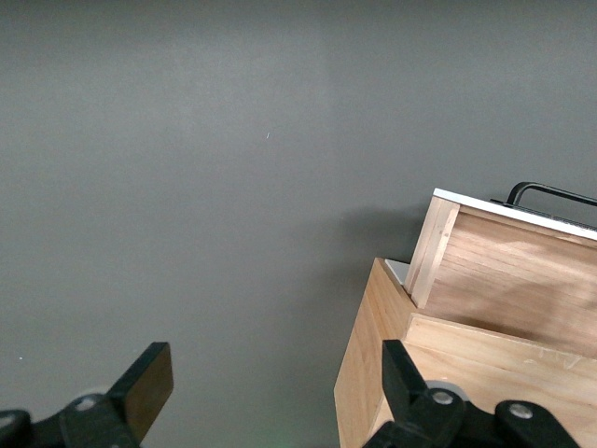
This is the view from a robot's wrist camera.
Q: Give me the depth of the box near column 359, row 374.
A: The image puts the box near column 359, row 374 at a depth of 20.2 inches.
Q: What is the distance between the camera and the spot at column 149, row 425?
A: The estimated depth of the spot at column 149, row 425 from the camera is 5.1 inches.
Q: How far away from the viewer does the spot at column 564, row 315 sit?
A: From where the picture was taken, the spot at column 564, row 315 is about 18.3 inches away.
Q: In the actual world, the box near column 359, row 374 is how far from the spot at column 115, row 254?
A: In the real scene, the box near column 359, row 374 and the spot at column 115, row 254 are separated by 16.8 inches, point to point.
